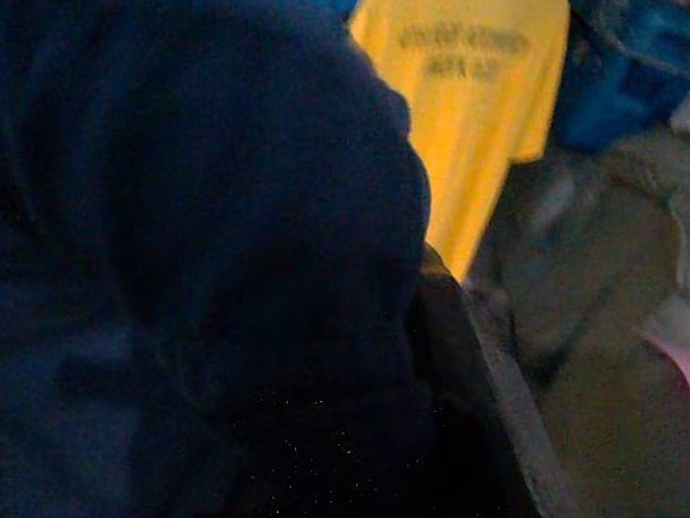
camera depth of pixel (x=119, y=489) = 3.4 in
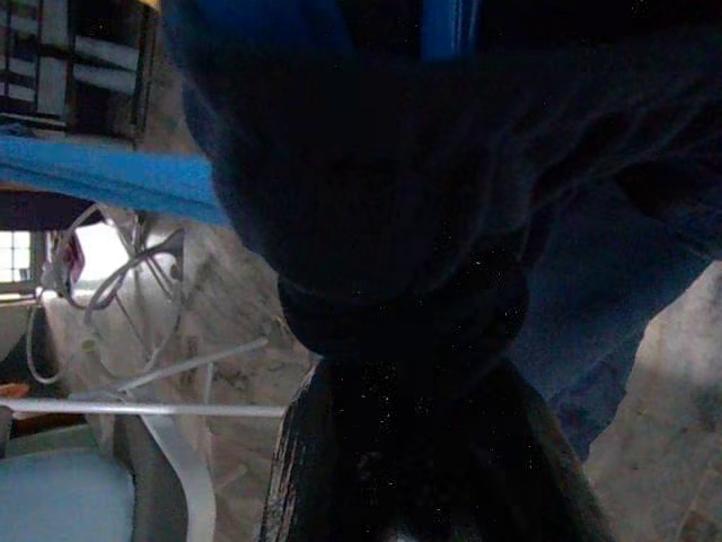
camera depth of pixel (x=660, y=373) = 25.7 in
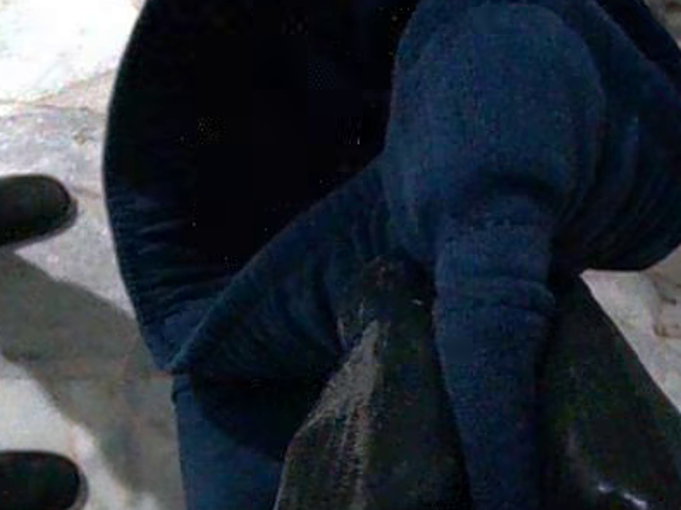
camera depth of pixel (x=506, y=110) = 2.8 in
